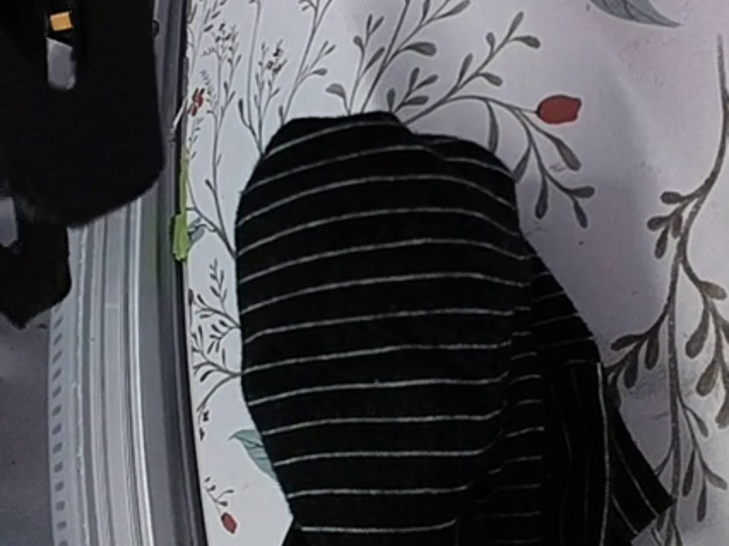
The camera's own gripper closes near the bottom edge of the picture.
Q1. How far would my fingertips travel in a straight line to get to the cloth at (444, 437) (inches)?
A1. approx. 1.3 inches

